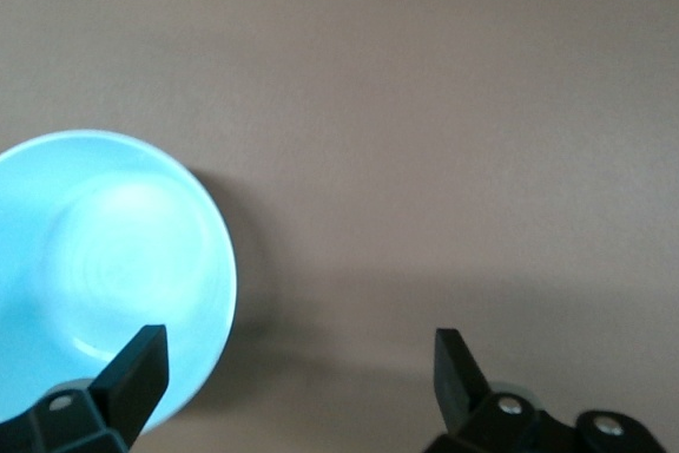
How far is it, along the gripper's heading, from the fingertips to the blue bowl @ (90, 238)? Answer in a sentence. Counting only the direction the gripper points, the blue bowl is ahead of the jaw tips by 5.1 centimeters.
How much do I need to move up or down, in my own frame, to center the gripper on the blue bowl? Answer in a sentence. To bring the jaws onto the blue bowl vertically in the wrist view, the gripper should travel 2.3 centimeters up.
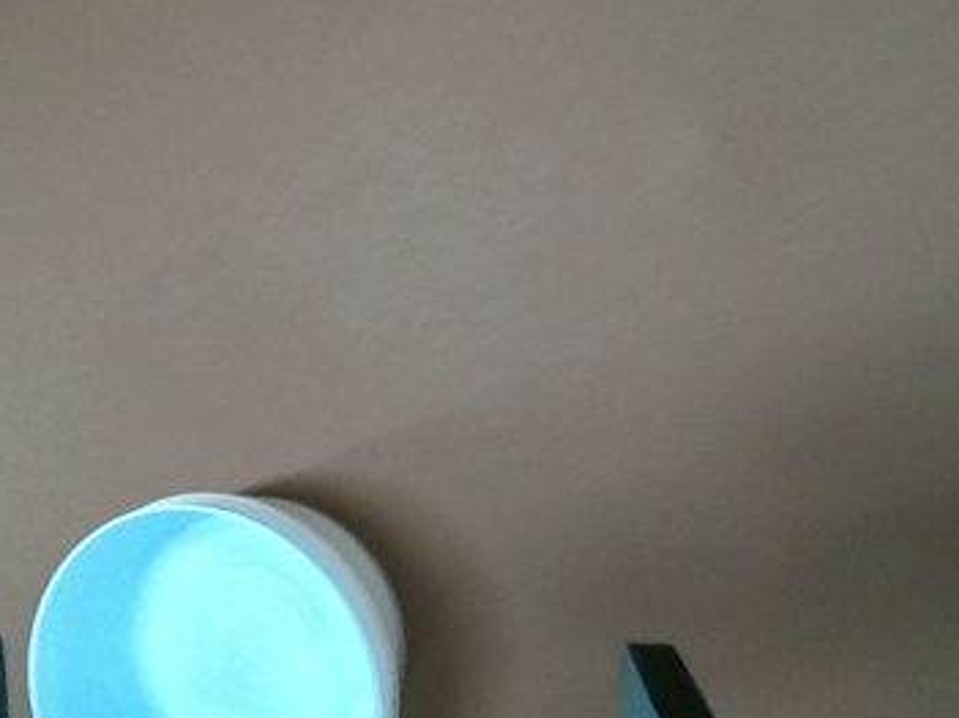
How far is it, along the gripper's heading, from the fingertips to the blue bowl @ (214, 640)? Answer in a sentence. Counting only the direction the gripper points, the blue bowl is ahead of the jaw tips by 19.5 centimeters.
